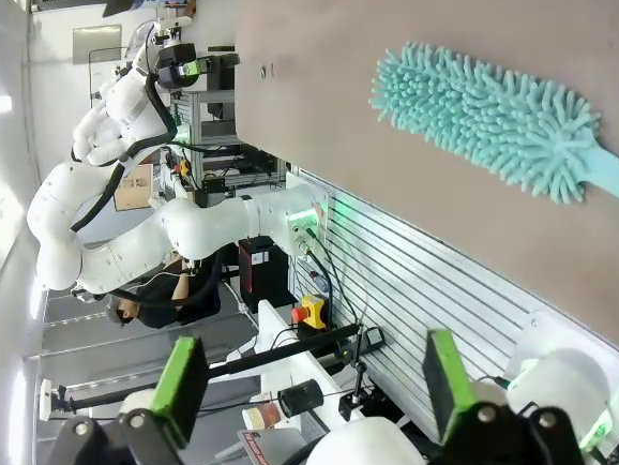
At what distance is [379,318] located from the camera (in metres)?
0.868

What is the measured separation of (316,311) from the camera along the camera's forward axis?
40.91 inches

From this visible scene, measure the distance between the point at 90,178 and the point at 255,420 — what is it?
2.849 ft

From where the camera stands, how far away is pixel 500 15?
1.098ft

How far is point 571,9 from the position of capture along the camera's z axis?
26.1 centimetres

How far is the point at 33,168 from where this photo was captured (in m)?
4.773

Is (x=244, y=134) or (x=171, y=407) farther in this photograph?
(x=244, y=134)

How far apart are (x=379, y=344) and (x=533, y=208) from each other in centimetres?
58.2

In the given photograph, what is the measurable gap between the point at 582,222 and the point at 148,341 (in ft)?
14.378

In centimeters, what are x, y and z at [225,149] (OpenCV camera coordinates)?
(-59.2, -59.0, 265.3)

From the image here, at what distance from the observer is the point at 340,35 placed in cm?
58.9

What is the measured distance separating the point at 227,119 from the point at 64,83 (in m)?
3.815

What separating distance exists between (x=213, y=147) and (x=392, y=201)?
76.53 inches

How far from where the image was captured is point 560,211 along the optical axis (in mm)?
328

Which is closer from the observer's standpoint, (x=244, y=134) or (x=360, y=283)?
(x=360, y=283)

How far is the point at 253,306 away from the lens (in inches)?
98.77

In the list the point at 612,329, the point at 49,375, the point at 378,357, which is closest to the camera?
the point at 612,329

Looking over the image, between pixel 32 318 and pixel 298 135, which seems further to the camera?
pixel 32 318

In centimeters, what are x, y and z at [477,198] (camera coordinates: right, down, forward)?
(19.6, -4.0, 42.4)

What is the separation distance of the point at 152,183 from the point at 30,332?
242.4 centimetres

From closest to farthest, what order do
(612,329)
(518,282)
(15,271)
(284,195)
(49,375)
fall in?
(612,329) → (518,282) → (284,195) → (49,375) → (15,271)

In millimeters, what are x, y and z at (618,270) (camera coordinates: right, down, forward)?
(288, 32, 276)

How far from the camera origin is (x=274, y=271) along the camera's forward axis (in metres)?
2.463
